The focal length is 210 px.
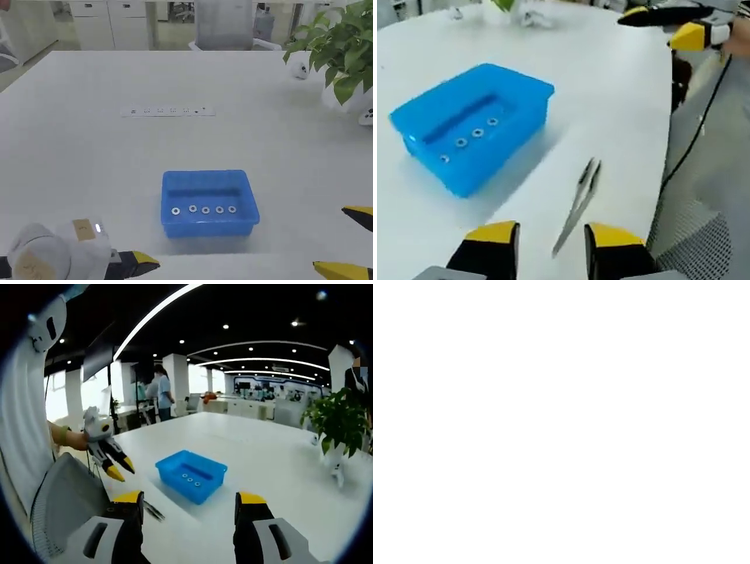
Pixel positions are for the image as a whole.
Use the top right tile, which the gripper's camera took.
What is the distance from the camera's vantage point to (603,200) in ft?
0.69

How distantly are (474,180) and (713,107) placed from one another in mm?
351

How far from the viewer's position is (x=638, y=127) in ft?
1.02

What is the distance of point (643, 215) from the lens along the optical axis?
200 mm

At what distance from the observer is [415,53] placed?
408 millimetres

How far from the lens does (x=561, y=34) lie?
62.2 cm

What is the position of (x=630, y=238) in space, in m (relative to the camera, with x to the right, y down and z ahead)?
(0.031, 0.046, 0.087)

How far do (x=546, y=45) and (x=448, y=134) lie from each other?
399 mm

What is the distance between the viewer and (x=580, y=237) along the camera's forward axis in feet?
0.58

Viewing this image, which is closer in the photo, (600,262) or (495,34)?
(600,262)

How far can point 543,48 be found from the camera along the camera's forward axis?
0.51m

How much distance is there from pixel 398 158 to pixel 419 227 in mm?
99

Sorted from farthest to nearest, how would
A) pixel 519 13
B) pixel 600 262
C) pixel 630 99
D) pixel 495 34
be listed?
pixel 519 13 > pixel 495 34 > pixel 630 99 > pixel 600 262

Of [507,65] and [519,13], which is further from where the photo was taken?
[519,13]

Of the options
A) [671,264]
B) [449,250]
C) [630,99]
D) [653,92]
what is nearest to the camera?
[449,250]

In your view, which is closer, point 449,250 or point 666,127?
point 449,250

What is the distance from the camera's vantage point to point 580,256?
0.538ft

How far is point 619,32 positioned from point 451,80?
0.78m

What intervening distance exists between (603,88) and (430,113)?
0.30 meters

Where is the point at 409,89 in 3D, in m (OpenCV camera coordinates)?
(-0.272, -0.083, 0.299)

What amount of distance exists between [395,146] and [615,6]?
19.720ft

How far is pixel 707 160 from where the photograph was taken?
0.25m

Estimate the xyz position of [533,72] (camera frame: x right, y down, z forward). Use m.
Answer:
(-0.059, -0.131, 0.396)
